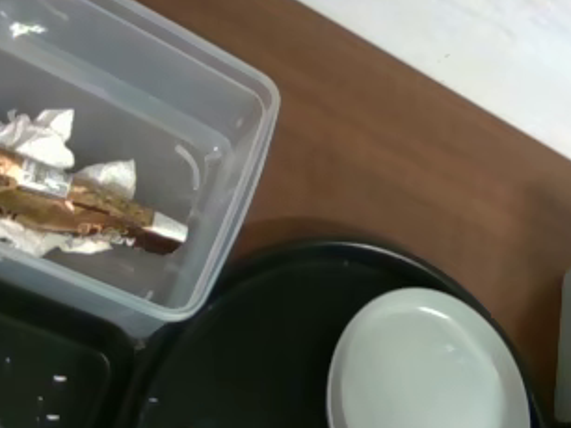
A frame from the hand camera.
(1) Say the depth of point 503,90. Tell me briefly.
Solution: Roughly 25.0 inches from the viewpoint.
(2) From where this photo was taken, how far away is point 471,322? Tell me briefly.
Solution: 20.0 inches.
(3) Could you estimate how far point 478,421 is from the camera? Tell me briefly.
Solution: Somewhere near 19.4 inches.
